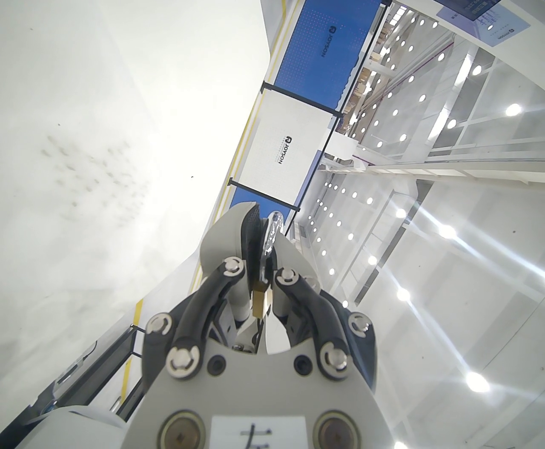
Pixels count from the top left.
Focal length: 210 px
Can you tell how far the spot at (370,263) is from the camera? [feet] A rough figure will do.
30 feet.
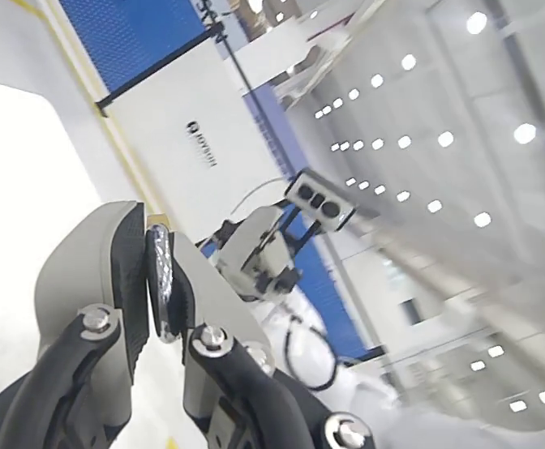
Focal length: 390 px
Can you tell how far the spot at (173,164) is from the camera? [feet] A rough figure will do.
11 feet.
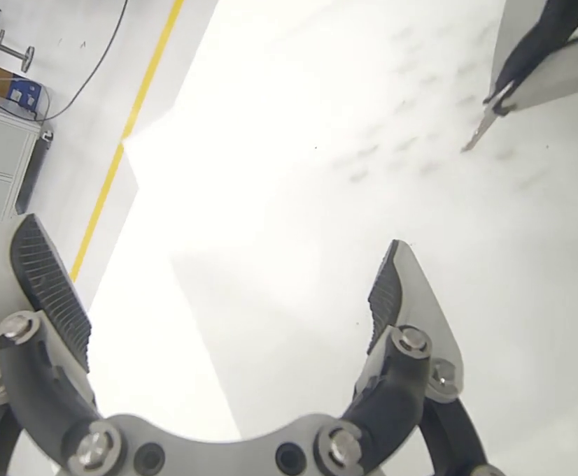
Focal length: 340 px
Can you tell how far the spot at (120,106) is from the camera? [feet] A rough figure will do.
6 feet.
